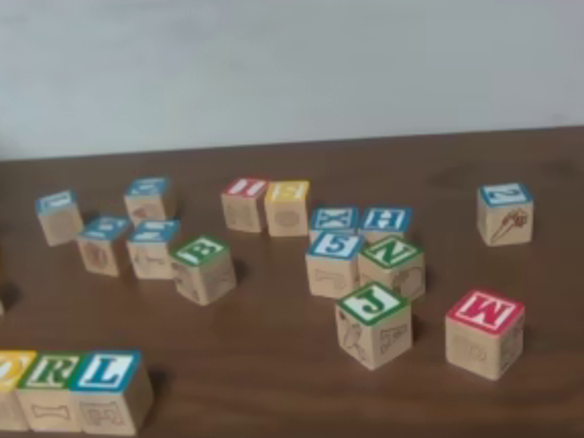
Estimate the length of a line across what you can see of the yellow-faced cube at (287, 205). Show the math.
Real size ≈ 3.8 cm
Opposite edges: (287, 182), (287, 235)
Size in the image = 235 - 182 = 53 px
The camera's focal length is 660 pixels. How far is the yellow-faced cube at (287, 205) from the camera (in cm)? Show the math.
Distance = focal length * real size / size in the image = 660 * 3.8 / 53 = 47.3 cm
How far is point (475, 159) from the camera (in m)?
0.551
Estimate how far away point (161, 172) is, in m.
0.618
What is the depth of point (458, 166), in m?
0.548
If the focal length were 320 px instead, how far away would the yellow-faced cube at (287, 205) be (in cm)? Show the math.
Distance = focal length * real size / size in the image = 320 * 3.8 / 53 = 22.9 cm
